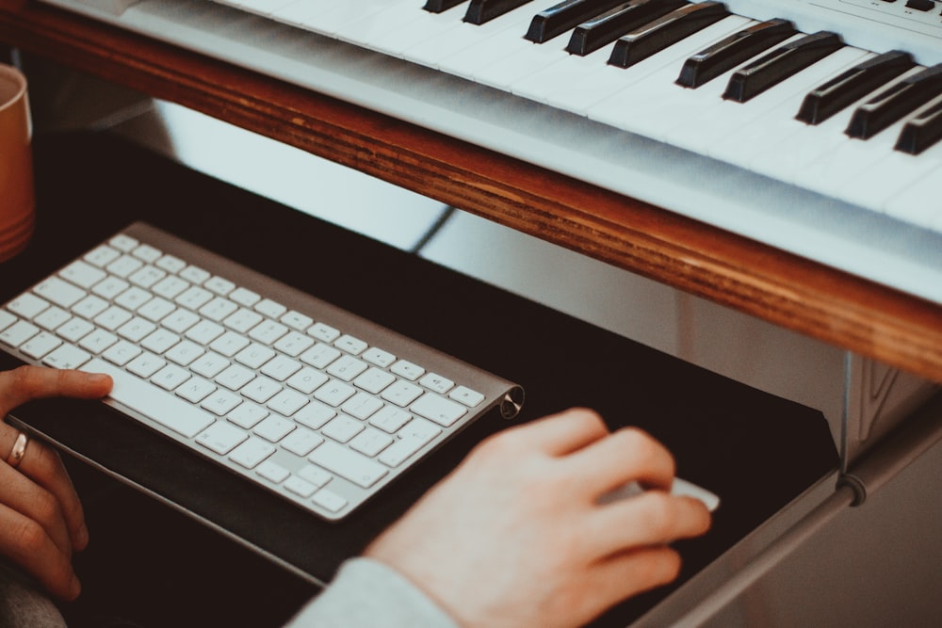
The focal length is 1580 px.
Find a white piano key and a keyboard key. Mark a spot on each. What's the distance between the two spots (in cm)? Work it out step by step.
White piano key: pixel (757, 106), depth ≈ 86.9 cm
Keyboard key: pixel (153, 401), depth ≈ 90.8 cm
Difference across the image ≈ 37.9 cm
Depth difference = 90.8 - 86.9 = 3.9 cm
Distance = sqrt(difference across the image^2 + depth difference^2) = sqrt(37.9^2 + 3.9^2) = 38.1 cm
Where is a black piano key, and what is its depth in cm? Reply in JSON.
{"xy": [780, 65], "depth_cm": 89.4}
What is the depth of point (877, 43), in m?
0.92
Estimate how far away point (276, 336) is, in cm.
94.3
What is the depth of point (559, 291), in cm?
114.0
